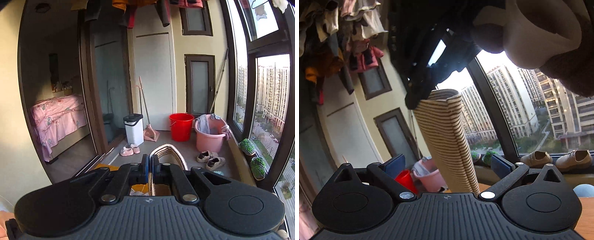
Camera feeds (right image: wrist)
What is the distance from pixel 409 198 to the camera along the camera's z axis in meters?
0.059

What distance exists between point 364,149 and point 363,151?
2.7cm

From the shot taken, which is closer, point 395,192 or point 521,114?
point 395,192

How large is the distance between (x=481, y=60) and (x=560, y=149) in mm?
765

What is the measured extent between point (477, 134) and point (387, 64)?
5.715 feet

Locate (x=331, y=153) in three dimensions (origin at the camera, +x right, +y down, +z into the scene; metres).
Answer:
(-1.599, 0.435, 1.373)

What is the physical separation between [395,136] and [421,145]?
1.334 feet

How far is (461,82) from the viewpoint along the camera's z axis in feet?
3.594

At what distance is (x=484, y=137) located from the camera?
1.139 meters

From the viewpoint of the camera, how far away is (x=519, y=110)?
2.578ft

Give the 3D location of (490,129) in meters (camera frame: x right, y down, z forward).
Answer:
(0.341, 0.056, 1.039)

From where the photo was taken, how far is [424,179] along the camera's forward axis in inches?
57.15

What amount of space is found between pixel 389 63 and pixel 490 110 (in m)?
1.802

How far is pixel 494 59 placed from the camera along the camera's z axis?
0.779 metres

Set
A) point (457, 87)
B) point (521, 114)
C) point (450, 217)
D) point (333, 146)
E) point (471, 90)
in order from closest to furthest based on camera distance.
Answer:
point (450, 217) < point (521, 114) < point (471, 90) < point (457, 87) < point (333, 146)

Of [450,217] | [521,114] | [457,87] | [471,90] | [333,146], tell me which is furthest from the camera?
[333,146]

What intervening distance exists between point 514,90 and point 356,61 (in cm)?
179.5

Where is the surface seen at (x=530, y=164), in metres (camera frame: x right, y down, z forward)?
(0.514, 0.263, 0.706)

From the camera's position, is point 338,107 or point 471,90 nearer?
point 471,90

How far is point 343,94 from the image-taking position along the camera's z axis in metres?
1.545

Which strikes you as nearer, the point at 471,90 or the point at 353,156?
the point at 471,90

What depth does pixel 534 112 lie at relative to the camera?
70.5 centimetres

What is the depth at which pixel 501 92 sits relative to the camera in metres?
0.829
